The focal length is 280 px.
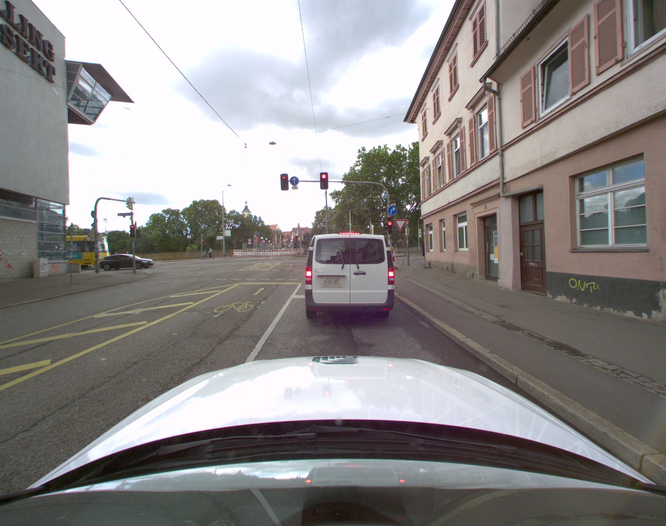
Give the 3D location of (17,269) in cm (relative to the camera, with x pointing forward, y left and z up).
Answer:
(1542, 1759, -32)

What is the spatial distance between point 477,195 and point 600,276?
19.1 ft

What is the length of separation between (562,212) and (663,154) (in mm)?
2300

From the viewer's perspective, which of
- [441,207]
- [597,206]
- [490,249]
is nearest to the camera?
[597,206]

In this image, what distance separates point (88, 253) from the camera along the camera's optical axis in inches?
1121

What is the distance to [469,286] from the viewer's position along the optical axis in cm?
1004

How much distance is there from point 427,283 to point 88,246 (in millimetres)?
33818

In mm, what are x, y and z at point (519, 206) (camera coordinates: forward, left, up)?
(8954, -6001, 1803)

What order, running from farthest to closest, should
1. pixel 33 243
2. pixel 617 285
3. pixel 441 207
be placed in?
pixel 33 243 → pixel 441 207 → pixel 617 285

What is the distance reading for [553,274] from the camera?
744cm

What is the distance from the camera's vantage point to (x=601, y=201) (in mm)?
6205

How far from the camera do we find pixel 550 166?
23.9ft

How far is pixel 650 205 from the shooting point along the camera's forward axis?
512 cm

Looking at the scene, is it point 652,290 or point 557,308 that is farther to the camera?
point 557,308

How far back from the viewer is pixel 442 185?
14.9 m

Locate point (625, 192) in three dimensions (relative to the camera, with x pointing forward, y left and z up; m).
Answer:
(5.68, -5.98, 1.43)

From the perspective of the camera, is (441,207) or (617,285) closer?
(617,285)

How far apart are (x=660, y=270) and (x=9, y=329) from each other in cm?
1254

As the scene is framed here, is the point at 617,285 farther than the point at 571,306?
No

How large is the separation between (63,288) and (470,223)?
59.4 feet

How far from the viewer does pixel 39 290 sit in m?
11.9

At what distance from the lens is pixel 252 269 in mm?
18600

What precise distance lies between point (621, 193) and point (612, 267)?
1529 mm
